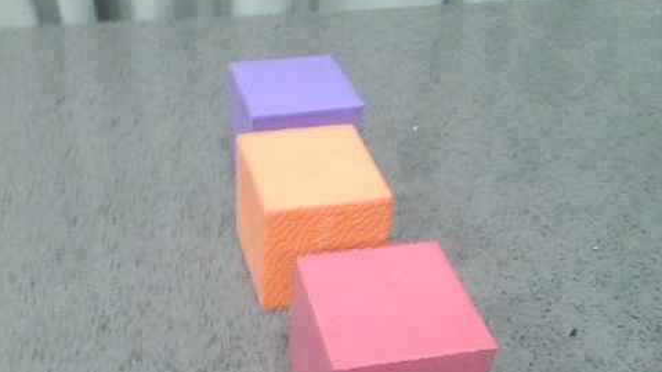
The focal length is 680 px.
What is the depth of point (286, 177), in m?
0.305
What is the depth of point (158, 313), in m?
0.322
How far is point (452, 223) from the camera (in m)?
0.380
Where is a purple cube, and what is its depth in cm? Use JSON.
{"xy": [295, 91], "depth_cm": 36.5}
